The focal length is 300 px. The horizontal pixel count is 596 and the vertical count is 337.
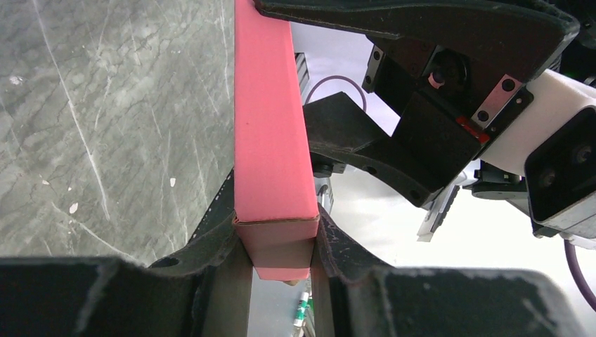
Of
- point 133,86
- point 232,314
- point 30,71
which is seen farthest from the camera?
point 133,86

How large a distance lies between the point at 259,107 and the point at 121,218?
0.753ft

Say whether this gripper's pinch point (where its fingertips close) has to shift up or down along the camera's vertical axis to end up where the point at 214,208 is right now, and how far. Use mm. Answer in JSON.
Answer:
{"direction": "down", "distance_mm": 34}

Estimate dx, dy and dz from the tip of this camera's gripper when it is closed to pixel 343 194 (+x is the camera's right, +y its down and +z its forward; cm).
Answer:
(16.8, 6.8, 91.8)

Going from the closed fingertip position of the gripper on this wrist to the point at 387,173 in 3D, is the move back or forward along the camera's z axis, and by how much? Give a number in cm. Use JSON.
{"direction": "forward", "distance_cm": 4.7}

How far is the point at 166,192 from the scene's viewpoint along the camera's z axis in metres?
0.32

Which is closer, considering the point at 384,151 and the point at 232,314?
the point at 232,314

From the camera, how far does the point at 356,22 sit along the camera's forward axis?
128 mm

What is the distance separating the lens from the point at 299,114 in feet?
0.35

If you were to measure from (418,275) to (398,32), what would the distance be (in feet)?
0.40

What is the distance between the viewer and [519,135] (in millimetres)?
155

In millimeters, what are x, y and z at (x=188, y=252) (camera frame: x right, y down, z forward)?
(-30, 23, 84)

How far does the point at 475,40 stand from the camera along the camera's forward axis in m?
0.12

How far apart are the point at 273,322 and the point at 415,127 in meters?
0.56

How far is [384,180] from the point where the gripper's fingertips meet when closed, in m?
0.08

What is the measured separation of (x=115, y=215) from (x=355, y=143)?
21.7 cm

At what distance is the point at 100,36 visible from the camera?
24.3 centimetres

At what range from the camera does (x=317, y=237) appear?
3.97 inches

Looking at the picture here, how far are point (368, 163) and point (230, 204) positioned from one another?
0.939ft

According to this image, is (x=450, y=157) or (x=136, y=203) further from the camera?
(x=136, y=203)

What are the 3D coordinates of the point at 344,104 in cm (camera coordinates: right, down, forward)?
(3.4, -4.8, 22.1)

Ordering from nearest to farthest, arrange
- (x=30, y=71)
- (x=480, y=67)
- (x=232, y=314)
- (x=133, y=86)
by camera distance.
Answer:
(x=232, y=314) < (x=480, y=67) < (x=30, y=71) < (x=133, y=86)

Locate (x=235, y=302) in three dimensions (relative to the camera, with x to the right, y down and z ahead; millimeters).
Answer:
(-18, 40, 91)

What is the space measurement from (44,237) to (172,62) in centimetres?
19.9

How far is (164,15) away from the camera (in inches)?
11.99

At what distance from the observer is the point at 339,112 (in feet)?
0.71

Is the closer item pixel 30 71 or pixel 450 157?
pixel 450 157
